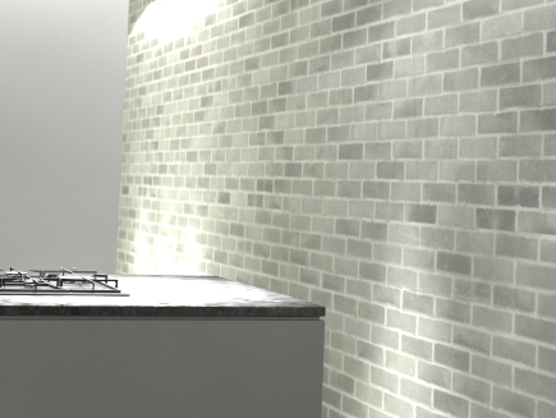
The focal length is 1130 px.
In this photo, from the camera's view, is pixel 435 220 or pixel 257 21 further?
pixel 257 21

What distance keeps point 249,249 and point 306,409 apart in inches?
135

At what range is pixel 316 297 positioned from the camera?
5.54 m

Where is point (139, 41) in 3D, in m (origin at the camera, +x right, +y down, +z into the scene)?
(-1.09, -1.32, 8.87)

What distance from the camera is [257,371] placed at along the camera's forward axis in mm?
2951

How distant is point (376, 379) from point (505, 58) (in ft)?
5.20

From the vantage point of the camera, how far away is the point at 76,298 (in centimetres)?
292

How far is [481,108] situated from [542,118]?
389 mm

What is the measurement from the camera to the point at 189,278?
12.2ft

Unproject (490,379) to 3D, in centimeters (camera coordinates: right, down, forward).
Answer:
(75, 60, 412)

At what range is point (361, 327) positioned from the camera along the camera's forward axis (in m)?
5.09

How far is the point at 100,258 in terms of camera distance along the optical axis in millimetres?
4719

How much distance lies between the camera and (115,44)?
185 inches

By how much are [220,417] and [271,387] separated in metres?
0.15

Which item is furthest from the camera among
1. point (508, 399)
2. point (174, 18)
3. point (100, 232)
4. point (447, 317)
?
point (174, 18)

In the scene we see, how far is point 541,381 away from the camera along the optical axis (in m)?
3.84

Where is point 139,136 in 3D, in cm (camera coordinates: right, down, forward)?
(-107, -57, 875)

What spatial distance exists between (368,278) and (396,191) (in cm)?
45

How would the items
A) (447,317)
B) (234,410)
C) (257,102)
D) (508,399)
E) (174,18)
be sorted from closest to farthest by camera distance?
1. (234,410)
2. (508,399)
3. (447,317)
4. (257,102)
5. (174,18)

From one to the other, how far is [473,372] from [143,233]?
466 cm

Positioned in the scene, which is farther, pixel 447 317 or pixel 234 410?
pixel 447 317

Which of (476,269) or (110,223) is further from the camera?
(110,223)

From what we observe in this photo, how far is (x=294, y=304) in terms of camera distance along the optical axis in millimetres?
3024
